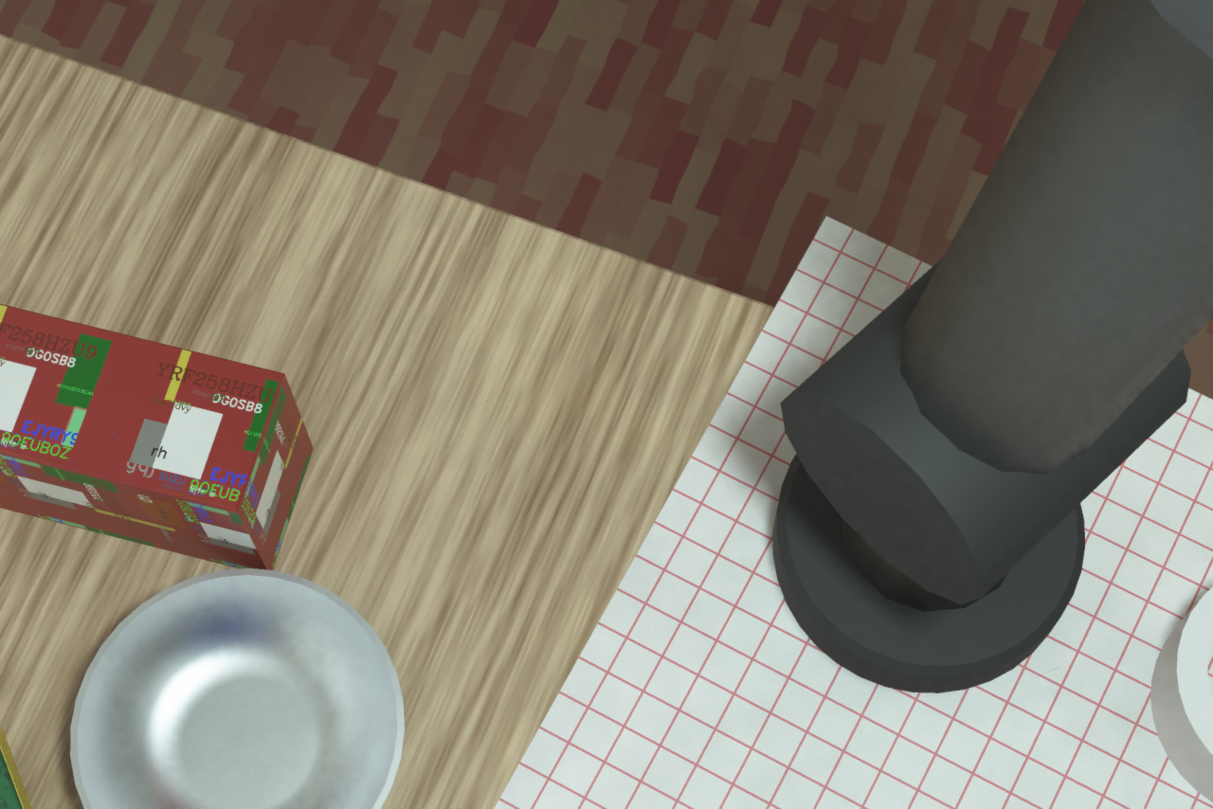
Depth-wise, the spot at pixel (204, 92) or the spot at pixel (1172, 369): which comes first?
spot at pixel (1172, 369)
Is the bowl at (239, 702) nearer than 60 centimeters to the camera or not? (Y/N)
N
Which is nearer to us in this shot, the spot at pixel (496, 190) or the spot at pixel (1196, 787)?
spot at pixel (1196, 787)
